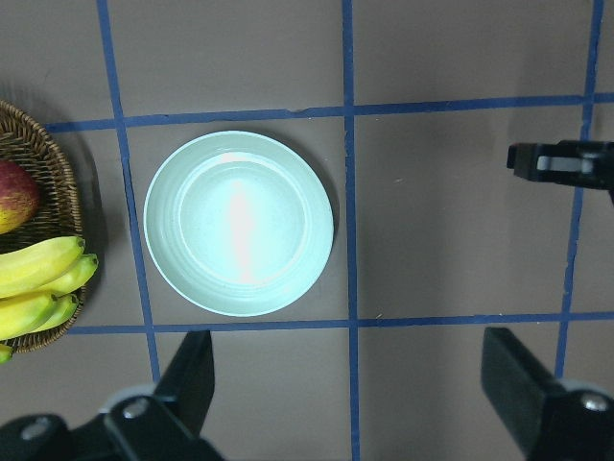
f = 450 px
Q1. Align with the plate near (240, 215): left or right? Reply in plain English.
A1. My answer: left.

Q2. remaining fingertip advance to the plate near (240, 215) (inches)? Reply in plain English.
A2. 12.7 inches from the fingertips.

